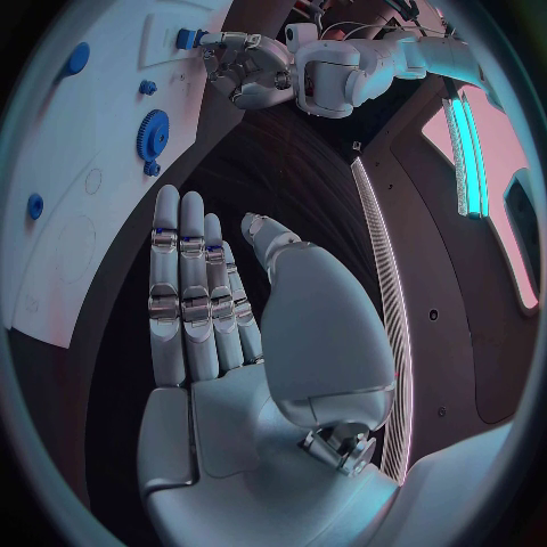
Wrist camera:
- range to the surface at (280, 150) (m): 1.17
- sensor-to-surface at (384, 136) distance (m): 1.80
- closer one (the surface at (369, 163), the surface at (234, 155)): surface at (234, 155)
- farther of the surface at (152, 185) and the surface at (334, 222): surface at (334, 222)
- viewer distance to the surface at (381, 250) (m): 1.62
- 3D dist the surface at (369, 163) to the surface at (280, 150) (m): 1.99
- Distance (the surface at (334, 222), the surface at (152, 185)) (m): 1.37
